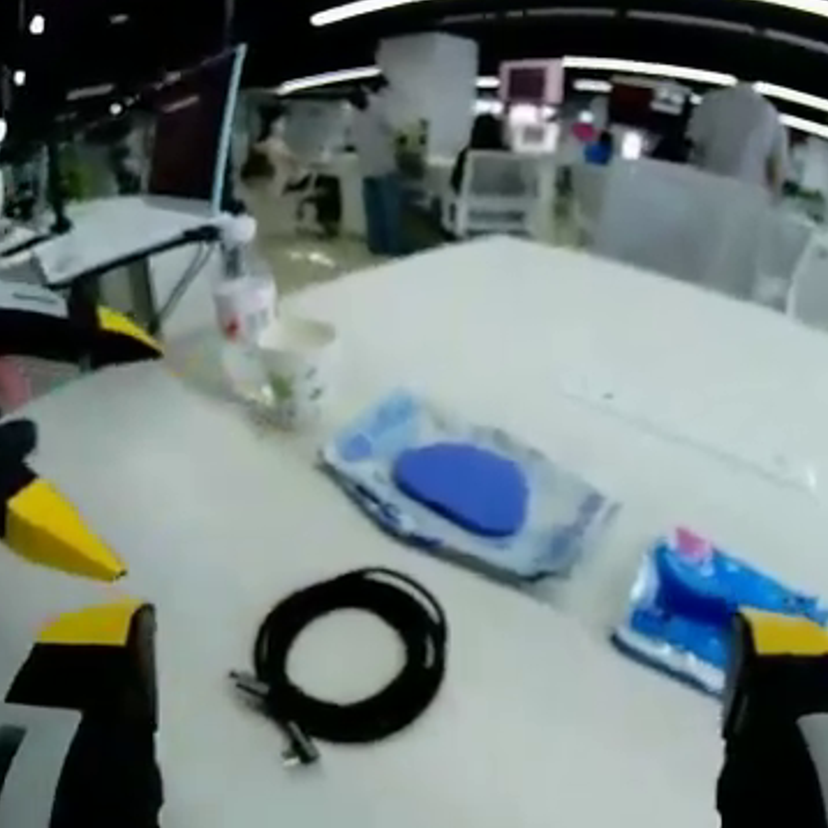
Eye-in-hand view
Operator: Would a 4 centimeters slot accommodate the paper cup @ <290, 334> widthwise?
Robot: no
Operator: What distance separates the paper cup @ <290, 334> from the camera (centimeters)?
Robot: 44.1 centimeters
